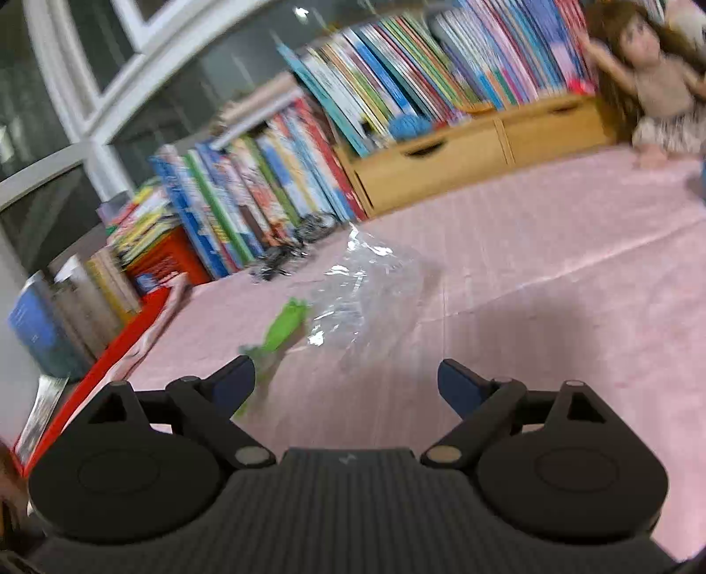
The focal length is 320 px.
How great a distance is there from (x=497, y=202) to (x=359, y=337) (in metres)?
0.243

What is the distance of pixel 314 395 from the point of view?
24.3cm

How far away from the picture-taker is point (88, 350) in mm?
508

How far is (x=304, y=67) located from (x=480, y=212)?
0.376 meters

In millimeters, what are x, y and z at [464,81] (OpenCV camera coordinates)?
(191, -329, 445)

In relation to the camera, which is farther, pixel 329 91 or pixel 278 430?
pixel 329 91

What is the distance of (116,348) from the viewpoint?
0.495 meters

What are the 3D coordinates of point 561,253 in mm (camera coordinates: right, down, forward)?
(181, -24, 238)

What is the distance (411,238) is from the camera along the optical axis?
391 millimetres

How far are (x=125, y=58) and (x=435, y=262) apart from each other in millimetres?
1104

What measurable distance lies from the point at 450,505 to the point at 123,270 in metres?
0.843

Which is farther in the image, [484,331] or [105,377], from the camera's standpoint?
[105,377]

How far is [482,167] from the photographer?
46.1 cm

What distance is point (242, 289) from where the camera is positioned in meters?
0.519

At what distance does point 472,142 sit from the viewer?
44.8 cm

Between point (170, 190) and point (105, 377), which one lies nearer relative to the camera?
point (105, 377)

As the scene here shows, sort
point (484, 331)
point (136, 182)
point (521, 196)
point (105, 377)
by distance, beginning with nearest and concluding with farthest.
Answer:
point (484, 331) → point (521, 196) → point (105, 377) → point (136, 182)

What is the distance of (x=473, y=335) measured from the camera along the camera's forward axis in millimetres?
220

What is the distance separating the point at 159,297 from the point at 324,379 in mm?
550

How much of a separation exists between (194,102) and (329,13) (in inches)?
17.59

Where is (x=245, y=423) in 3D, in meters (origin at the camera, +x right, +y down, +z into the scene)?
(-0.086, 0.119, 0.248)

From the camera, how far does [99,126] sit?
2.371 ft

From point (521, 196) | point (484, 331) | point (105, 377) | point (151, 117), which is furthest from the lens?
point (151, 117)
